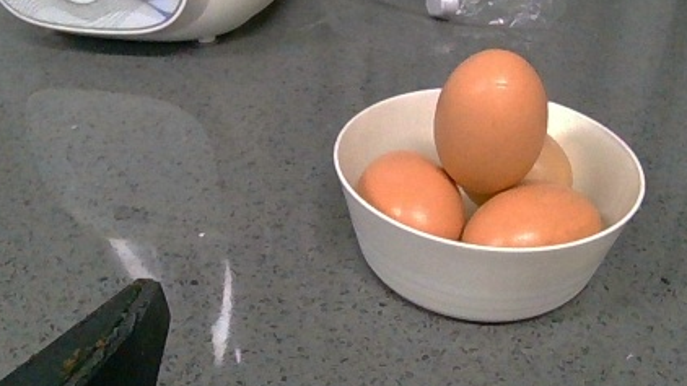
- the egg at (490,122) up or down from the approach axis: down
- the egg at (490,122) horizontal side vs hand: right
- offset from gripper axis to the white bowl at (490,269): 0.032 metres to the right / 0.067 metres down
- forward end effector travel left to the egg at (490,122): 0.131 metres
